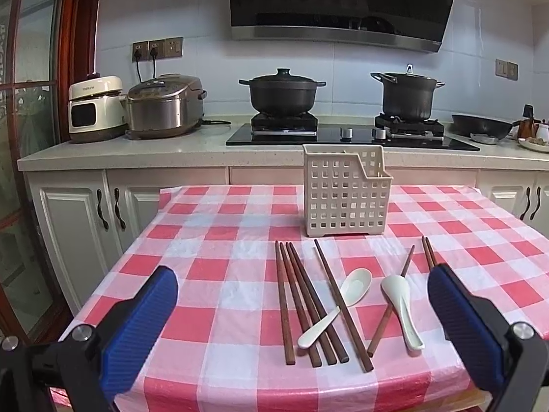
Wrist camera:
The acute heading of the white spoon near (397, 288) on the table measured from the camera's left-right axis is 89°.
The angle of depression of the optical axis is 22°.
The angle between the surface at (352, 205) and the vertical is 1°.
